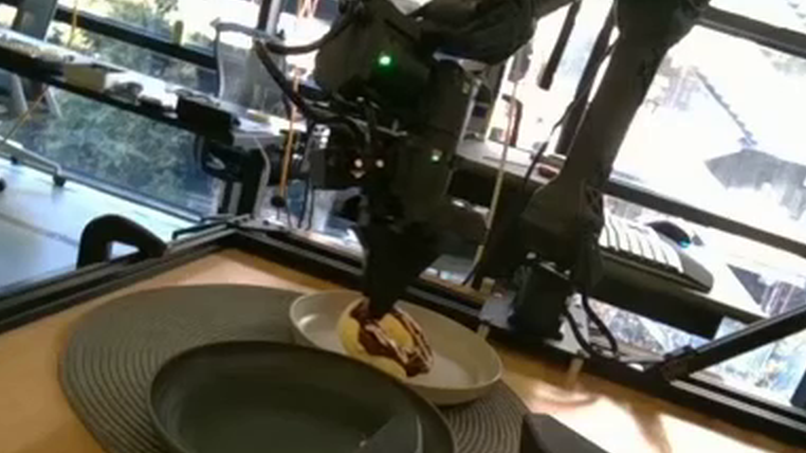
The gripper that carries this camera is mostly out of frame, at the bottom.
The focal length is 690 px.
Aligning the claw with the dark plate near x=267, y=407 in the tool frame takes 0.110m left and 0.155m down.
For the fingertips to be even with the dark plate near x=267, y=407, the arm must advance 0.326m.
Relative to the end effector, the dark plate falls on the left.
